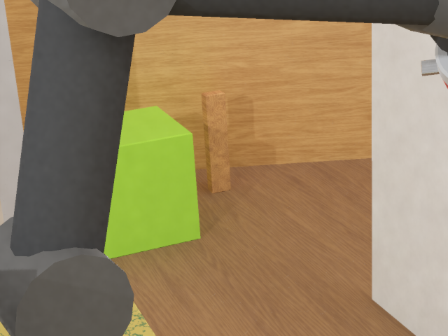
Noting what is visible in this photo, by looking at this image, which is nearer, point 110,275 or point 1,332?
point 110,275

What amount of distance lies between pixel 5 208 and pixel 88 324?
2126 mm

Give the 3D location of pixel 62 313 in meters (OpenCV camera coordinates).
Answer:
(-0.130, 0.118, 0.701)

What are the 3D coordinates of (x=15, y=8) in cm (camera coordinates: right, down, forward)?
(-82.4, -63.3, 344.5)

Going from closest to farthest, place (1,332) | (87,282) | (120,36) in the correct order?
1. (120,36)
2. (87,282)
3. (1,332)

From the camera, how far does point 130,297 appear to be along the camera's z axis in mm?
731

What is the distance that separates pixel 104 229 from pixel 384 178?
1.729 metres

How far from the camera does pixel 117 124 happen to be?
2.327 feet

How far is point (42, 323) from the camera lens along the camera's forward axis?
0.694m

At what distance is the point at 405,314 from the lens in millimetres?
2406

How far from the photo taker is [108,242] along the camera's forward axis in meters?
2.916

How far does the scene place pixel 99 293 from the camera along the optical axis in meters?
0.714

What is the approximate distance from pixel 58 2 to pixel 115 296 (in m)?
0.244

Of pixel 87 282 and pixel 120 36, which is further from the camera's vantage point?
pixel 87 282

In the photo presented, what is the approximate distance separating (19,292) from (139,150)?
7.151ft

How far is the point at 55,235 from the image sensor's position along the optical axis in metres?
0.702

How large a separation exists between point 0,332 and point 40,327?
0.301m

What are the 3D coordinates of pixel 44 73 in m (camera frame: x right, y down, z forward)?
(-0.141, -0.074, 0.682)

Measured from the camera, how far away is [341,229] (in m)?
3.053

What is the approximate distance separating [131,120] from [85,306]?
7.878 ft

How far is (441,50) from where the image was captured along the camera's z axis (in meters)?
0.865

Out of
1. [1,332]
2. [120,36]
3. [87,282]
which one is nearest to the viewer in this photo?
[120,36]
